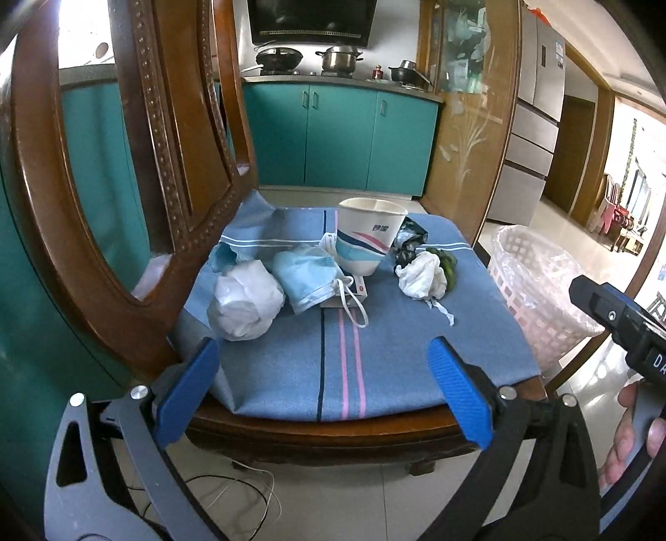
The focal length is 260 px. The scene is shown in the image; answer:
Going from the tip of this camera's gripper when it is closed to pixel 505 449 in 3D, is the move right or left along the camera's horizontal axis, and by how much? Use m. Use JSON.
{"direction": "right", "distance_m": 0.047}

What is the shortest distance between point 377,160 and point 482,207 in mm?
800

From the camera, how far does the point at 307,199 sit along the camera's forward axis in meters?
1.590

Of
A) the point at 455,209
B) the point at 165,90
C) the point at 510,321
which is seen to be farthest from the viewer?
the point at 455,209

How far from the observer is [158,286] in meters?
0.177

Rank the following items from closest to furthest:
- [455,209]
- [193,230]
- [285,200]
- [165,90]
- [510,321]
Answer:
[165,90] < [193,230] < [510,321] < [455,209] < [285,200]

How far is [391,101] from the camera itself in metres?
1.318

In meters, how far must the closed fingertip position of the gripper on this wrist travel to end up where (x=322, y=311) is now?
0.165

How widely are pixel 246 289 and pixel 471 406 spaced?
0.200 metres

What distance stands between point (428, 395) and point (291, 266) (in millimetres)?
187

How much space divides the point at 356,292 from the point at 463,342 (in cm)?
14.2

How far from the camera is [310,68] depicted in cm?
143.6

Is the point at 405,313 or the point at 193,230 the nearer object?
the point at 193,230

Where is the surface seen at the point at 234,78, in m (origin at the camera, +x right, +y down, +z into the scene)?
(-0.143, -0.310, 0.315)

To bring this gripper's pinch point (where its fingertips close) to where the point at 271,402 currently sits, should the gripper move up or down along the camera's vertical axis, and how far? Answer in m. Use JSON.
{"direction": "down", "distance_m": 0.079}

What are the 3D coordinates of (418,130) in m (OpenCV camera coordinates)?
(0.633, -0.913, 1.432)

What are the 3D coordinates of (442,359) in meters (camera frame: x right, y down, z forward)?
(0.050, 0.038, 0.094)

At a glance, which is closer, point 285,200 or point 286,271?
point 286,271

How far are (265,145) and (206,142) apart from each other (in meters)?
1.402

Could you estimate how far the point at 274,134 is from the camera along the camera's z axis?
4.744 feet

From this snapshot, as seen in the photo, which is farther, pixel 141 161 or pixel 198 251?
pixel 198 251

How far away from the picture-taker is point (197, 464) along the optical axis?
0.423m

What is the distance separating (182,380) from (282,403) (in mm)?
144

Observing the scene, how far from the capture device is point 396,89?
1.265 m

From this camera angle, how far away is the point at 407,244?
340mm

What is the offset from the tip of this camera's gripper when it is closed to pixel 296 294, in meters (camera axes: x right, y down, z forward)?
(-0.026, -0.009, 0.129)

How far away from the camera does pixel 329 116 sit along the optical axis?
1.386 meters
